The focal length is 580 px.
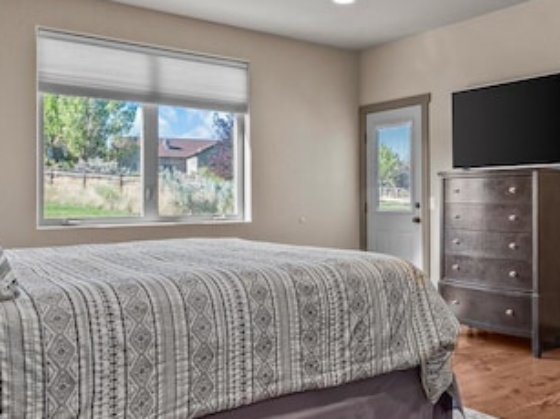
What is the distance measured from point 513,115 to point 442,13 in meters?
1.06

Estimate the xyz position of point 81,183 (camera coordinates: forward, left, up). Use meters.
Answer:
(4.64, 1.50, 0.21)

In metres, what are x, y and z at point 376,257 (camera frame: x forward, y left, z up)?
(2.41, -0.41, -0.20)

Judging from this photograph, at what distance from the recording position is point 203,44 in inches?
200

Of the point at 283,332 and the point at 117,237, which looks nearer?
the point at 283,332

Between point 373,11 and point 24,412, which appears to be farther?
point 373,11

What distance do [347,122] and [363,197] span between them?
790mm

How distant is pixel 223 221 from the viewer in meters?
5.22

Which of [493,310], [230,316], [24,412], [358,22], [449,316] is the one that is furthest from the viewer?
[358,22]

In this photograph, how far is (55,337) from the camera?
1.64 metres

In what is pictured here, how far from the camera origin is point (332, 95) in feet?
19.2

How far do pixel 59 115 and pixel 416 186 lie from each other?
3.13m

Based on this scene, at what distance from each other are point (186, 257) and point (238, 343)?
0.66 metres

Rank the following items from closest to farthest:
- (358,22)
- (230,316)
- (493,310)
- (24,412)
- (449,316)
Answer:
1. (24,412)
2. (230,316)
3. (449,316)
4. (493,310)
5. (358,22)

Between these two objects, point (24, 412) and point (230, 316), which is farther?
point (230, 316)

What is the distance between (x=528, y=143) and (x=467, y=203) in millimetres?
652

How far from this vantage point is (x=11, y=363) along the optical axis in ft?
5.16

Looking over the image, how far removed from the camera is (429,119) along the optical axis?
5.26 metres

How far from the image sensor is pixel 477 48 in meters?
4.80

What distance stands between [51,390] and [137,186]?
133 inches

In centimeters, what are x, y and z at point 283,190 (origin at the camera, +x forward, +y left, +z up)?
(553, -5, 18)

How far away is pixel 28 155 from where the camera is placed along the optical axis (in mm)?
4375

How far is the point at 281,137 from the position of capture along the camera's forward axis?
18.1ft
